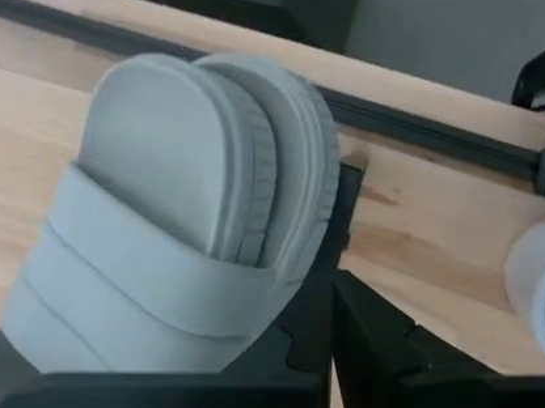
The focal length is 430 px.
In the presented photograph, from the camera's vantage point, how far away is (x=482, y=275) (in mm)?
313

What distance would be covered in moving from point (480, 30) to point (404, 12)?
7.40 inches

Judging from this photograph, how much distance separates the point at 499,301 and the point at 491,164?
4.12 inches

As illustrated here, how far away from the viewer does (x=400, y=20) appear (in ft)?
3.468

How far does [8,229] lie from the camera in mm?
433

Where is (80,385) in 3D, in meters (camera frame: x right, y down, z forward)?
(-0.016, 0.015, 0.036)

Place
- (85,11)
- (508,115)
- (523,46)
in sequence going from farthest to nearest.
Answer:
(523,46), (85,11), (508,115)

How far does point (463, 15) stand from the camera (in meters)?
1.017

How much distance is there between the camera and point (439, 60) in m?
1.046

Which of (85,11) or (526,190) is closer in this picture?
(526,190)

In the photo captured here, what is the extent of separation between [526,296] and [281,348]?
0.818ft

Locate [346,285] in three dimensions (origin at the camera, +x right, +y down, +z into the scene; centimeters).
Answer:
(1.6, 1.8, 9.3)

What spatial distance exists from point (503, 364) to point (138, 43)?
39.2 centimetres

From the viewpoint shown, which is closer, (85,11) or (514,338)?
(514,338)

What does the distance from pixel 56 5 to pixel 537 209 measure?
1.416 feet

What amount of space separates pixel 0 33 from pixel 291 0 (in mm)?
401

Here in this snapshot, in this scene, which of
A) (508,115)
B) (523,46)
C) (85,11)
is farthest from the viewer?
(523,46)

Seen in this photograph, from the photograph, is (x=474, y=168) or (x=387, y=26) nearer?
(x=474, y=168)

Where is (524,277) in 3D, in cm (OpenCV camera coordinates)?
(16.2, 4.8, 26.5)

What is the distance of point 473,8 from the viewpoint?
39.68 inches

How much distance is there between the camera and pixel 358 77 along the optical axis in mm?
321

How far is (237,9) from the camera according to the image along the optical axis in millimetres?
642

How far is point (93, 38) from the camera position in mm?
375
